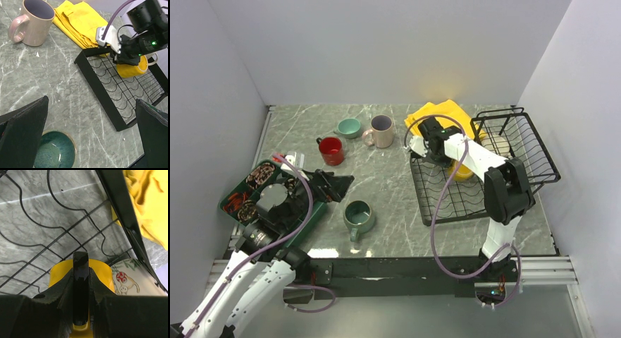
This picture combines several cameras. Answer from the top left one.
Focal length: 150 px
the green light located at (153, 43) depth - 0.354 m.
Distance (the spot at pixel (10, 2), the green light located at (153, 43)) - 0.494 m.
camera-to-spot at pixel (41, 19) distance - 0.414 m.
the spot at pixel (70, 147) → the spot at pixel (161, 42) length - 0.314 m.
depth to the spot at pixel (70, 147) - 0.329 m.
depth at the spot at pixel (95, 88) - 0.489 m.
